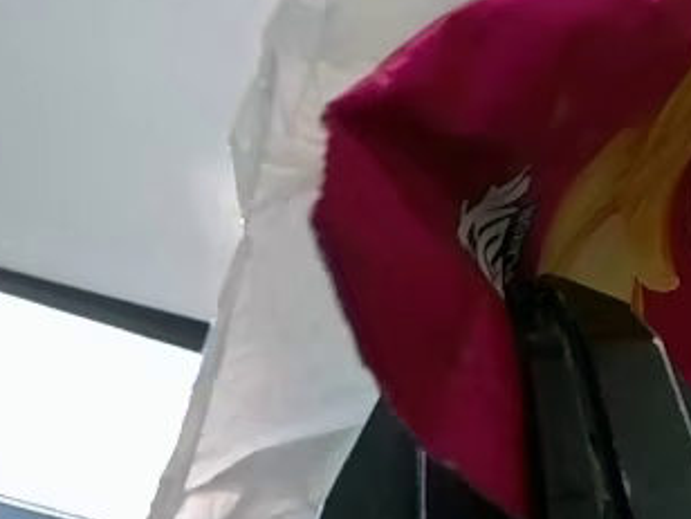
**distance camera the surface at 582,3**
That's 2.9 inches.

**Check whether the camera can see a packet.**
yes

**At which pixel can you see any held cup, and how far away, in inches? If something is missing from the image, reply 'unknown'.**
unknown

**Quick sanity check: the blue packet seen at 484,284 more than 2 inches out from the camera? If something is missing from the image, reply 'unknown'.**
unknown

